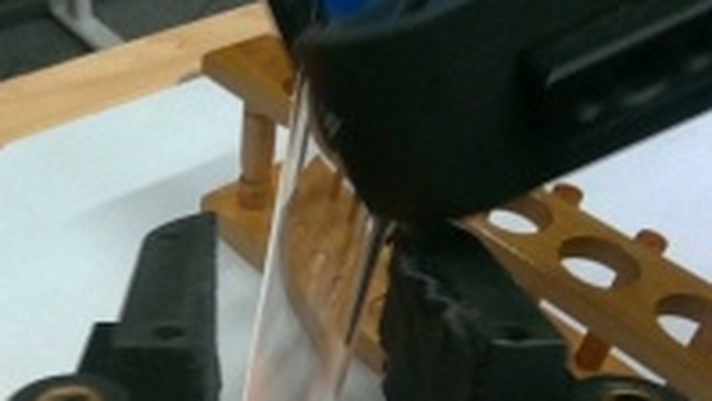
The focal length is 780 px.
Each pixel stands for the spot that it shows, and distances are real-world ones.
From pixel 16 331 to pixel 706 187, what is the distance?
34.5 centimetres

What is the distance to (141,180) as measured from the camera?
1.234 feet

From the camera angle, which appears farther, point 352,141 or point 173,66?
point 173,66

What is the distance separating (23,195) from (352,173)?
12.40 inches

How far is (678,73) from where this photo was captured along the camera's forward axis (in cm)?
7.8

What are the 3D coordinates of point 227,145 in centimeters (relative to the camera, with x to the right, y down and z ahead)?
(-6.9, -2.9, 41.0)

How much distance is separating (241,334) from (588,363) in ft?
0.424

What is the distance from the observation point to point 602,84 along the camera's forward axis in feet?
0.255

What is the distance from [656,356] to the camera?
0.684 ft

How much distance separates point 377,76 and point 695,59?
0.029m

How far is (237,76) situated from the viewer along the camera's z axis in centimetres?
29.6

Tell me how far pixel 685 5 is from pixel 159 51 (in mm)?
488

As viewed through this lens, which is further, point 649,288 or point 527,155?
point 649,288

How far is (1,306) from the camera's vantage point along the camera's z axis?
29.7 centimetres

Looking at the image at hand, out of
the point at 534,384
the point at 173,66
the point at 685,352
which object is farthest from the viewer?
the point at 173,66

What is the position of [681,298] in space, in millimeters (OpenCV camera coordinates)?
(87, 27, 226)

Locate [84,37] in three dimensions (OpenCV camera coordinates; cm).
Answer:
(-64.2, -38.6, 178.9)

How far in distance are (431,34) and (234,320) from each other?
251 mm

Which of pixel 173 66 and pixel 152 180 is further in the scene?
pixel 173 66

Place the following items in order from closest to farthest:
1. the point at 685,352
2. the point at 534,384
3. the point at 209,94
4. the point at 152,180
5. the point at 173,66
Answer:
the point at 534,384, the point at 685,352, the point at 152,180, the point at 209,94, the point at 173,66

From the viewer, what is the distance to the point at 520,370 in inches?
2.73

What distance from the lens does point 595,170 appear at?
1.406 ft

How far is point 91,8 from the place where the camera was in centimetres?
181.7
